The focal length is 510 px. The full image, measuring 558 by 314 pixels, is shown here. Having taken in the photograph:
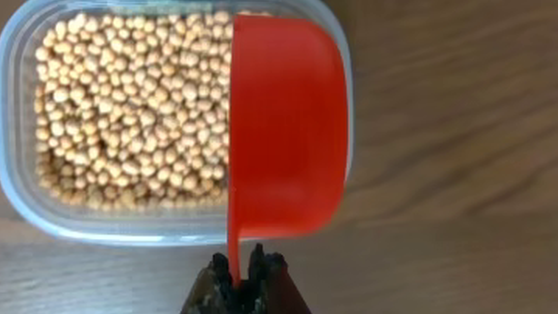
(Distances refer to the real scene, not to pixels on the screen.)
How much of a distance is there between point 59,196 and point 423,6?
235 millimetres

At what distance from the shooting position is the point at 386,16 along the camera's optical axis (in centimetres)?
30.8

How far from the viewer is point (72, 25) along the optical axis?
221 mm

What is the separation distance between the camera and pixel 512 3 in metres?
0.321

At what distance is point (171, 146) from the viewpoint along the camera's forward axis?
9.43 inches

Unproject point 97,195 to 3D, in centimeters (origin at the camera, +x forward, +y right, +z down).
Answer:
(23.0, -8.5, 1.8)

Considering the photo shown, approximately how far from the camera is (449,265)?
1.063 feet

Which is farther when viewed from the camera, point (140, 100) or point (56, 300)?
point (56, 300)

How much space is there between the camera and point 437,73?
31.6 centimetres

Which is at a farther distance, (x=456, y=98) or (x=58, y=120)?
(x=456, y=98)

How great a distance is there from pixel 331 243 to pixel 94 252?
0.460 ft

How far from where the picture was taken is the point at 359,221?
1.027 feet

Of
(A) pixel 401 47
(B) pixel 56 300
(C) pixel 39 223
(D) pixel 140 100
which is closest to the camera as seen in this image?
(C) pixel 39 223

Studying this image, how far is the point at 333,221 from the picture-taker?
310 mm

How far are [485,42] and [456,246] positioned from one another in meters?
0.126

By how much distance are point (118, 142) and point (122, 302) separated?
110mm

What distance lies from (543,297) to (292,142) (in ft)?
0.992

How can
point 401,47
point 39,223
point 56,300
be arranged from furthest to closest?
point 401,47 > point 56,300 > point 39,223

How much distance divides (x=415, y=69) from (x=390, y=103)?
26 mm

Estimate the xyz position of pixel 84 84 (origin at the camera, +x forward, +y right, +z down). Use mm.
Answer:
(229, -92, -34)

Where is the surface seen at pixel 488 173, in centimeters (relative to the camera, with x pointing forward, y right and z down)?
(32.5, 12.7, 0.9)

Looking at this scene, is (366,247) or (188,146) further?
(366,247)

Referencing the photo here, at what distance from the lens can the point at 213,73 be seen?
0.784 ft
